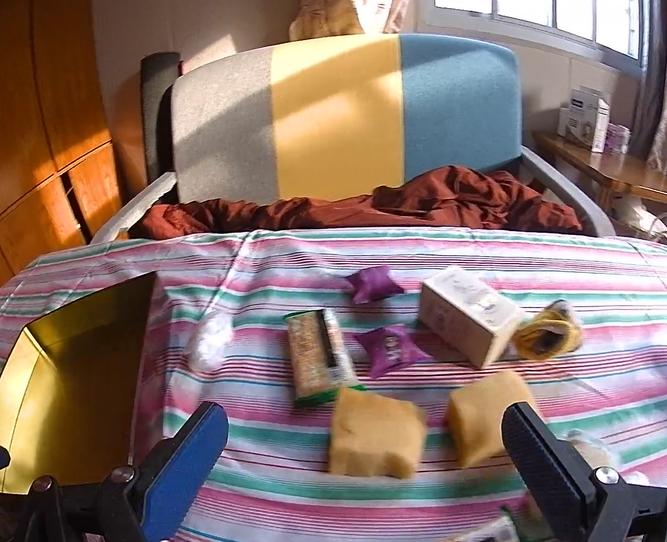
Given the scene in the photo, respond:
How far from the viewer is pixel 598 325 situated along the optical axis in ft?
0.98

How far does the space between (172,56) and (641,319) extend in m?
1.52

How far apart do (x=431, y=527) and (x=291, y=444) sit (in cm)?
12.6

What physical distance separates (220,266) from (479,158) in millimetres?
801

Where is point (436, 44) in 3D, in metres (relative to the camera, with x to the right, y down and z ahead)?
(0.282, -0.689, 0.794)

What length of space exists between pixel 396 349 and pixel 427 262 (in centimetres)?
18.1

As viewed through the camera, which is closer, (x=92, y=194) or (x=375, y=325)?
(x=375, y=325)

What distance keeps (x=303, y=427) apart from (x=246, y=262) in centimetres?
27.5

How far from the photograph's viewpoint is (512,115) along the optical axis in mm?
825

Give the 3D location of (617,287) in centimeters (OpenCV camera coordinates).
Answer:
(40.3, 1.2, 34.8)

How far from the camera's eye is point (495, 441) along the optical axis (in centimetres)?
19.3

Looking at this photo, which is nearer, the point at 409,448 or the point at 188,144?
the point at 409,448

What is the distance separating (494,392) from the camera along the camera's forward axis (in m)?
0.22

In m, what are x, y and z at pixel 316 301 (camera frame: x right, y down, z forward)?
(-0.019, 0.034, 0.379)

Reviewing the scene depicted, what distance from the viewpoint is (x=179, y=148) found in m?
0.99

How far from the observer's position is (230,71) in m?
0.89

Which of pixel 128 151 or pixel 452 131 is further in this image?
pixel 128 151

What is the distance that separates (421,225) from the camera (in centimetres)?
51.1

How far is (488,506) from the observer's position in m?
0.17

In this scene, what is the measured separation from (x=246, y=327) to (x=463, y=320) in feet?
0.74

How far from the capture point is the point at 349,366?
278 mm

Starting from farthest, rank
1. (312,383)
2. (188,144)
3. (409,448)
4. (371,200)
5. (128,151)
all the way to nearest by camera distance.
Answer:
(128,151) → (188,144) → (371,200) → (312,383) → (409,448)

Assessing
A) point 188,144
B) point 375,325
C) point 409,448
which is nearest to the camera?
point 409,448
